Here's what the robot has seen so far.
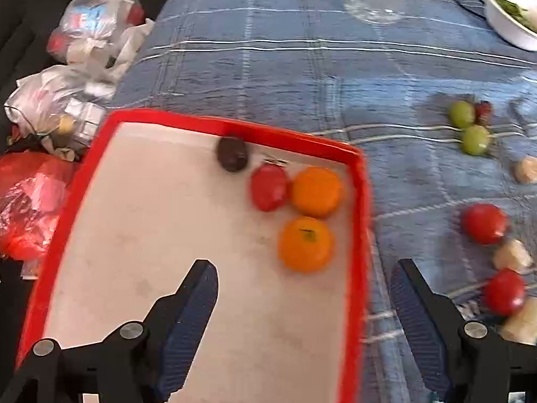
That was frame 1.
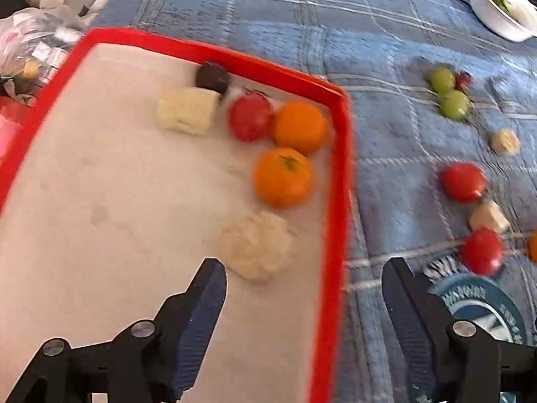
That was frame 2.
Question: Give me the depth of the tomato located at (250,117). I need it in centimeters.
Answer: 20

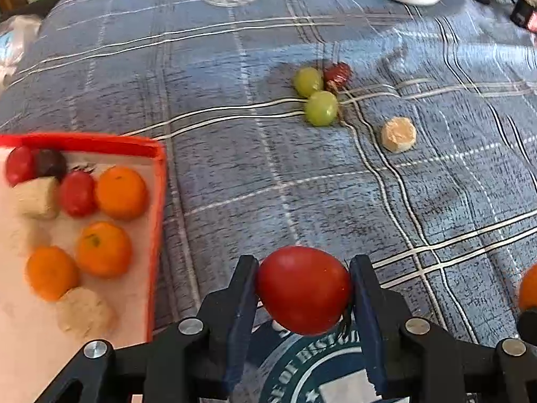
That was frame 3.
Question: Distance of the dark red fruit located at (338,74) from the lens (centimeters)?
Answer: 27

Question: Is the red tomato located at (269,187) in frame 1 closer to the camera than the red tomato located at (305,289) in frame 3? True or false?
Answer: False.

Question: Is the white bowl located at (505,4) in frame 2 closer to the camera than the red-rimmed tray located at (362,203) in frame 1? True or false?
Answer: False.

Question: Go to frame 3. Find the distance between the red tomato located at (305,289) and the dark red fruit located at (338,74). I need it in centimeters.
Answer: 21

